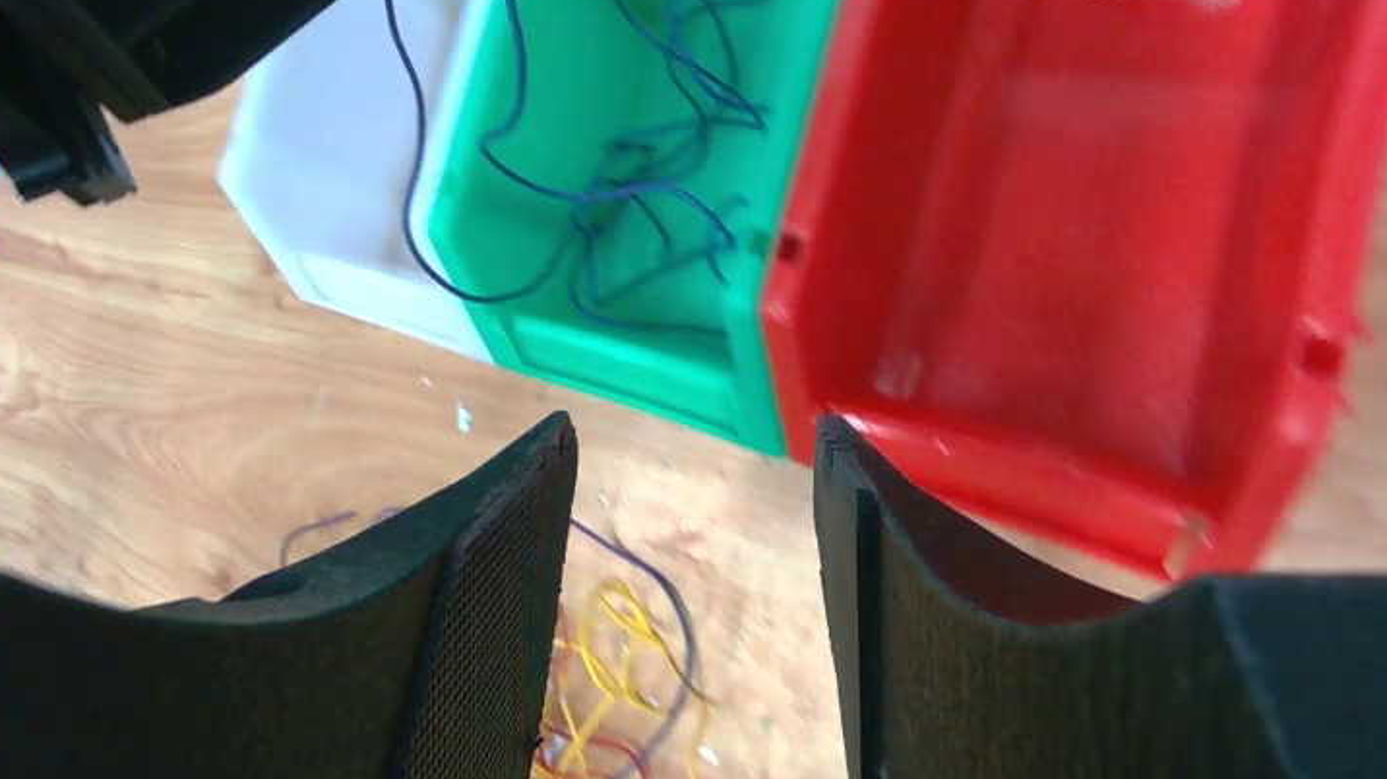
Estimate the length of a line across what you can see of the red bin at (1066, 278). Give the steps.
Physical size ~ 11.9 cm
Edge pixels: (817, 103), (1367, 236)
Size in pixels = sqrt((1367 - 817)**2 + (236 - 103)**2) = 566 px
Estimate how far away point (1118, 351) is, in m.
0.241
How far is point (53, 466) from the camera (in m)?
0.498
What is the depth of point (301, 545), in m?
0.389
